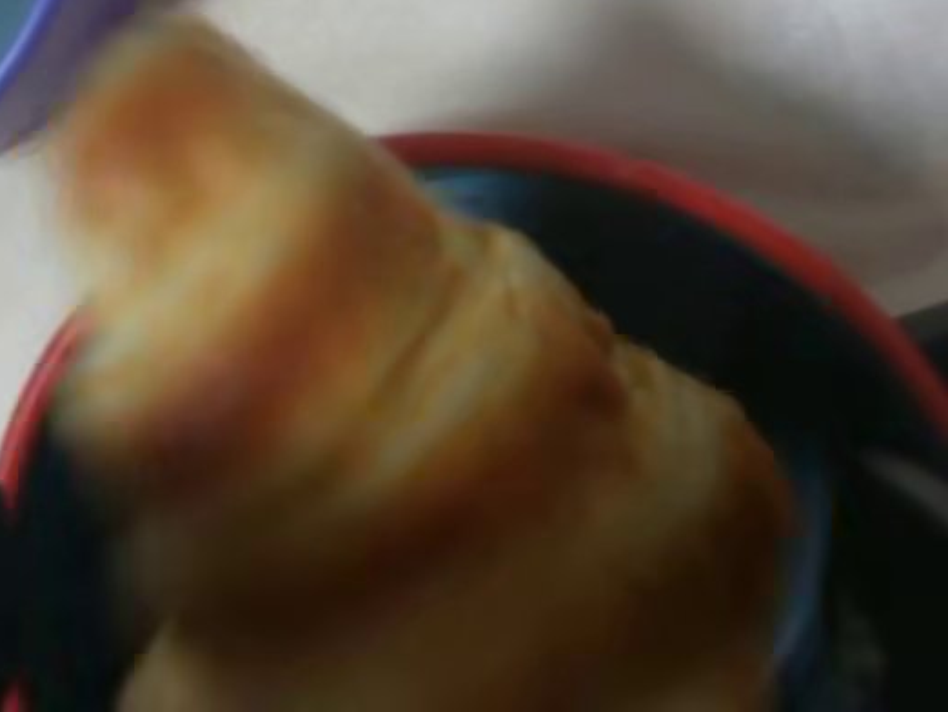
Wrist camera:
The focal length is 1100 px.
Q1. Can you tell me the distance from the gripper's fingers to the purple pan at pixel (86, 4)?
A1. 12.1 centimeters

